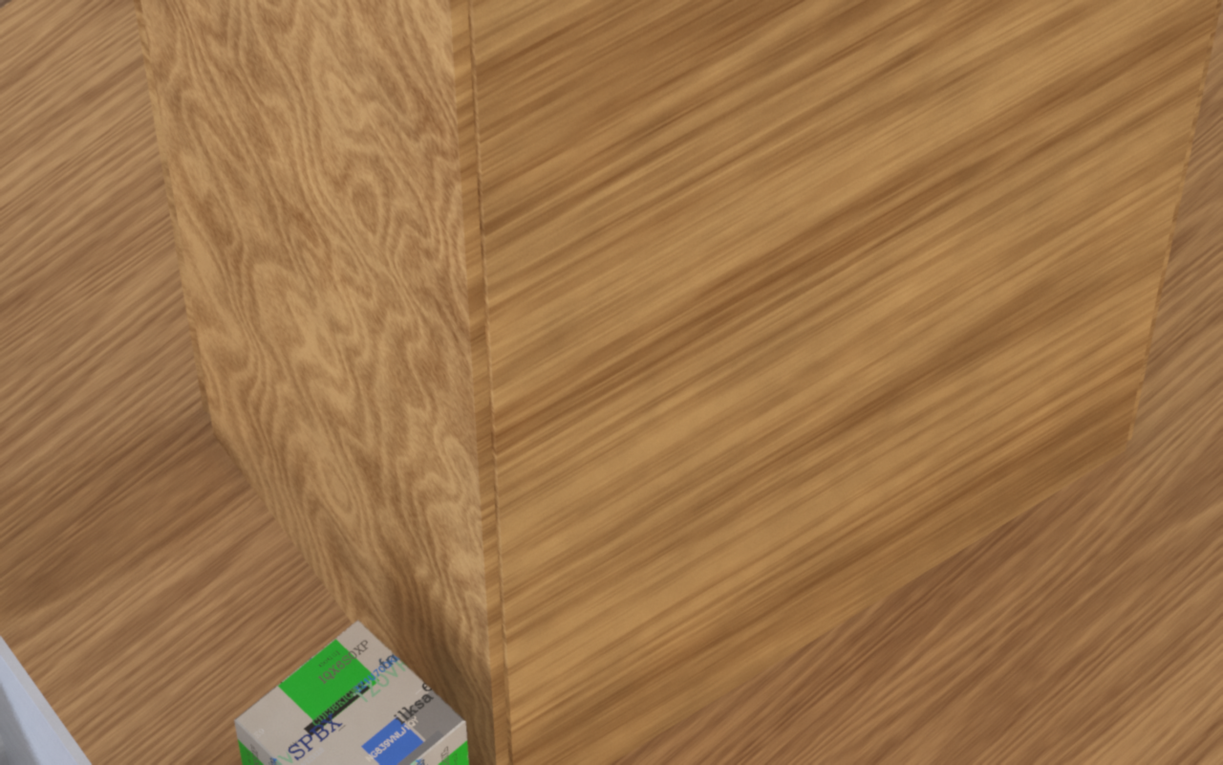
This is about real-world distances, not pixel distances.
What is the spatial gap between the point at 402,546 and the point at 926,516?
272 millimetres

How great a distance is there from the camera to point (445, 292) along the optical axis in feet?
4.80

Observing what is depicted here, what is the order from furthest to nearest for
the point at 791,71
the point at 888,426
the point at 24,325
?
the point at 24,325, the point at 888,426, the point at 791,71

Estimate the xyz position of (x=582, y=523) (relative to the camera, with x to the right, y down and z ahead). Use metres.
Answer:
(-0.012, 0.059, 1.627)

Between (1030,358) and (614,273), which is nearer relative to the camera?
(614,273)

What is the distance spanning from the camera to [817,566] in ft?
5.91

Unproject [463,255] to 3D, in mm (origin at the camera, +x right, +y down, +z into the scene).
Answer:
(-54, -47, 1422)

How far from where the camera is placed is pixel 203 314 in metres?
1.82

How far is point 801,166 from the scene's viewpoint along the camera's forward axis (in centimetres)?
151.4

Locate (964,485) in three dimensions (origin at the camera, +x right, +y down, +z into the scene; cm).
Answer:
(16.8, 4.9, 183.5)

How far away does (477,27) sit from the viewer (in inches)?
51.54

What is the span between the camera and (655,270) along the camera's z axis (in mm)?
1505

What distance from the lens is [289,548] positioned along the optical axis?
1.89 m

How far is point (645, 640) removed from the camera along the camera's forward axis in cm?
174.9

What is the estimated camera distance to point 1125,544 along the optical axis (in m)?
1.89

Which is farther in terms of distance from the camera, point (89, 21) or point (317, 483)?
point (89, 21)

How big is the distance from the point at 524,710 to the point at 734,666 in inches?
5.59

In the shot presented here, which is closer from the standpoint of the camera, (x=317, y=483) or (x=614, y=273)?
(x=614, y=273)

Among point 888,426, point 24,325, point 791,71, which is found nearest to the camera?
point 791,71

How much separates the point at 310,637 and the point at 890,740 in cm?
28.4

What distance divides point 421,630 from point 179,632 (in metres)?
0.17

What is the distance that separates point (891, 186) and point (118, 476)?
1.679ft

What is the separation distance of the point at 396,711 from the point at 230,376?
221 mm
